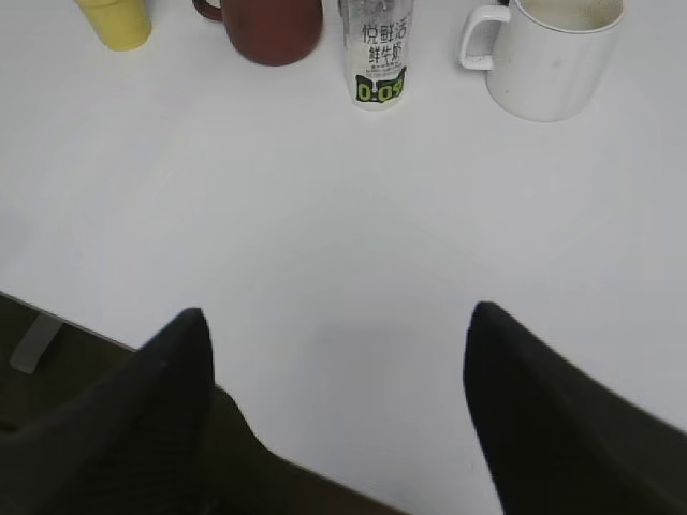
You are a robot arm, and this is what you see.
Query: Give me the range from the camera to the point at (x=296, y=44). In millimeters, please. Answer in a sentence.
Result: The camera is separated from the point at (x=296, y=44) by 462 mm.
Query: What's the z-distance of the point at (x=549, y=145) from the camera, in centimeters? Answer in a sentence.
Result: Seen from the camera, the point at (x=549, y=145) lies at a depth of 42.4 cm.
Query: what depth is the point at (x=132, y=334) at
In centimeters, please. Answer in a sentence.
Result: Relative to the camera, the point at (x=132, y=334) sits at a depth of 35.6 cm.
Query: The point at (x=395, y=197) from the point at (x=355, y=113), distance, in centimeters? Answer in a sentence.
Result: Between the point at (x=395, y=197) and the point at (x=355, y=113), the distance is 9.3 cm.
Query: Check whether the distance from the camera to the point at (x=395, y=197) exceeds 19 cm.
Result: Yes
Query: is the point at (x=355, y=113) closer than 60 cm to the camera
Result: Yes
